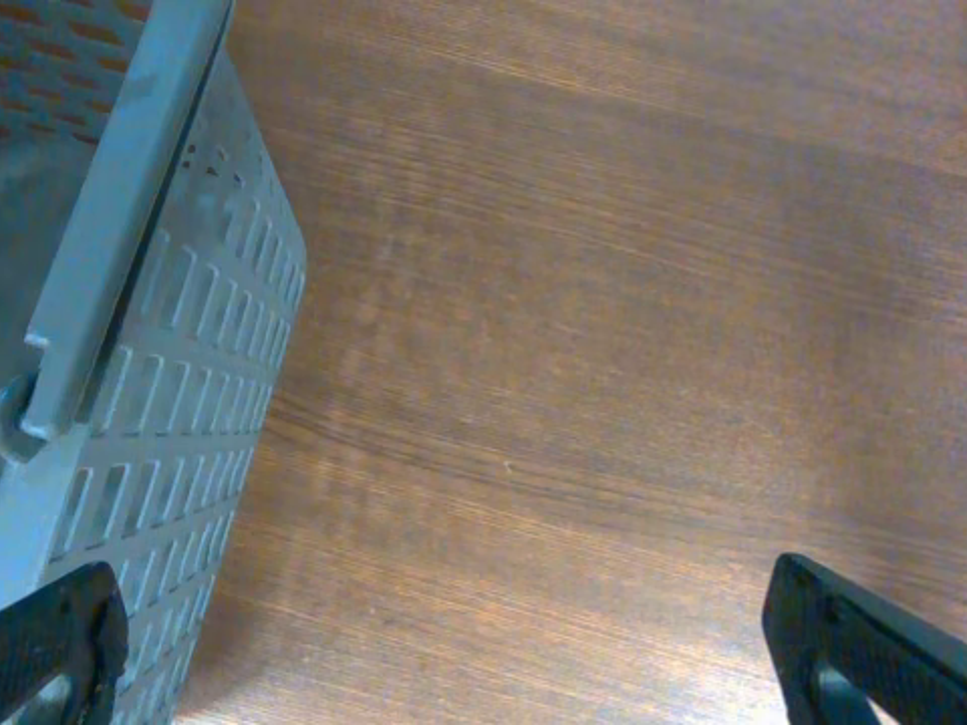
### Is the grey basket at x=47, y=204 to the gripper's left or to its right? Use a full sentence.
For alignment with the grey basket at x=47, y=204, the direction of travel is left.

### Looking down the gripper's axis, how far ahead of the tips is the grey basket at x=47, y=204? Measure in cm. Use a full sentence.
The gripper's remaining advance to be level with the grey basket at x=47, y=204 is 35.3cm.

